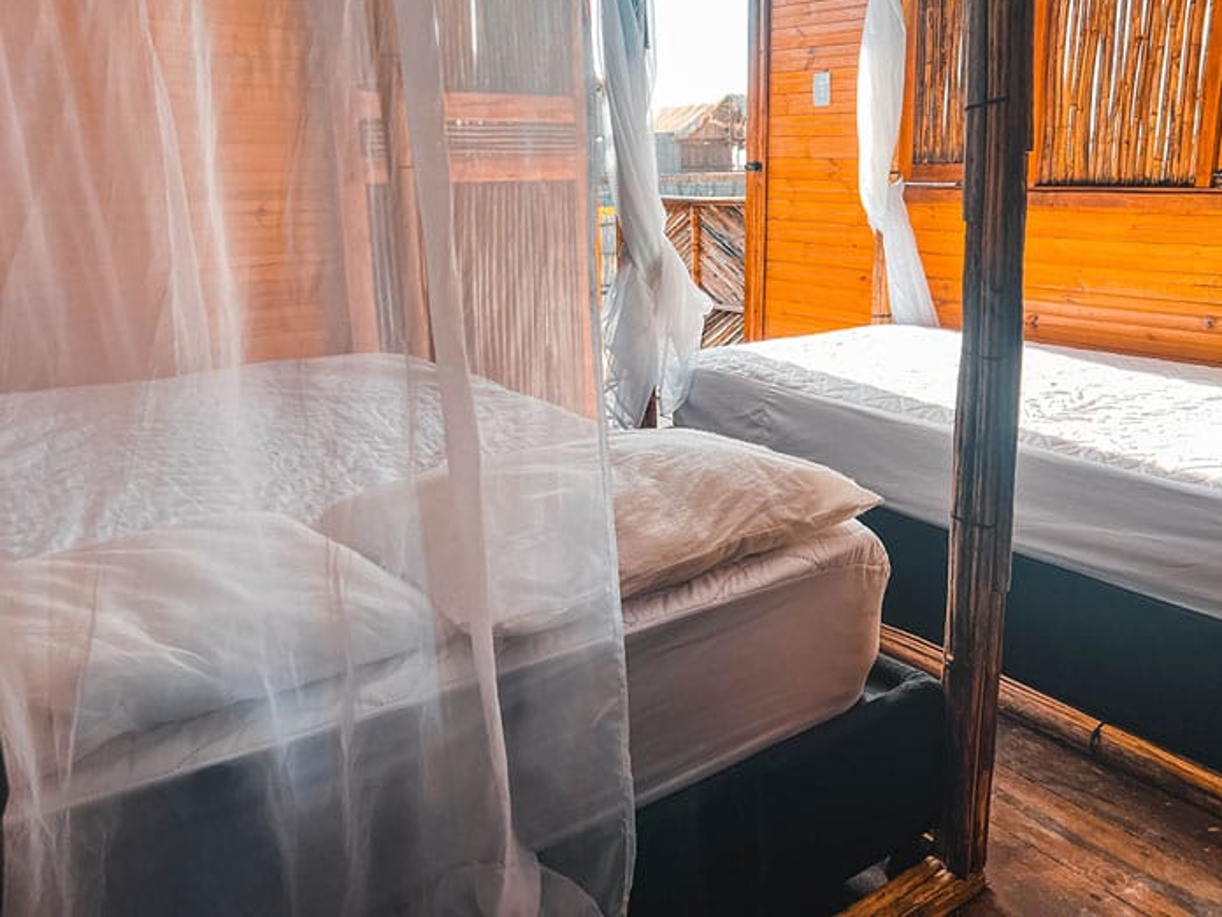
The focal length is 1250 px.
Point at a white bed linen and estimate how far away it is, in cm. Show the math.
Location: (676, 677)
Endpoints: (44, 803), (873, 628)
Size in pixels = √((873 − 44)² + (803 − 628)²) = 847 px
True size ≈ 113.8 cm
Distance from the camera = focal length × true size ÷ size in pixels = 1250 × 113.8 ÷ 847 = 167.9 cm
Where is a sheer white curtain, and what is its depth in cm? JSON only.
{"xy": [648, 257], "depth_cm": 296.8}
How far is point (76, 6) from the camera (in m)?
1.191
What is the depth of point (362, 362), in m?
1.319
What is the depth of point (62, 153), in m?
1.202
